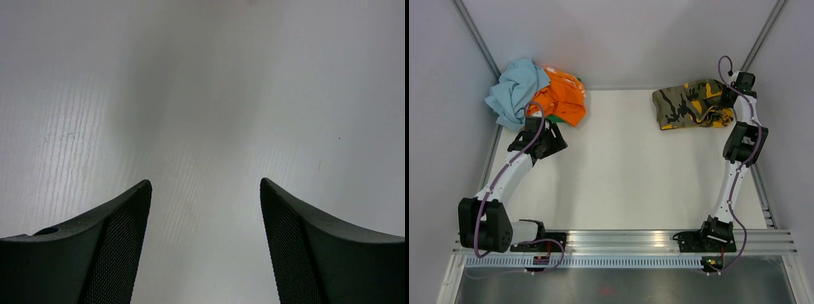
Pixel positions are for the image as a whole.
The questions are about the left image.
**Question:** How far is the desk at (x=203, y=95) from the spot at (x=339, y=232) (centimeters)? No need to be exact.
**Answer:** It comes to 21 centimeters.

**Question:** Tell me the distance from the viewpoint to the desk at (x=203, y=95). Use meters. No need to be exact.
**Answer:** I'd estimate 0.26 meters.

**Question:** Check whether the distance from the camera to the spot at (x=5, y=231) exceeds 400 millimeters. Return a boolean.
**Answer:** False

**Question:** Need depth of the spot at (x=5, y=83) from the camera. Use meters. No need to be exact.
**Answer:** Looks like 0.20 meters.

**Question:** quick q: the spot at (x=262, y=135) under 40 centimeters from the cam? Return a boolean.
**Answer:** True

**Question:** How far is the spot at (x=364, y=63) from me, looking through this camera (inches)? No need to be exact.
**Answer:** Depth: 12 inches.

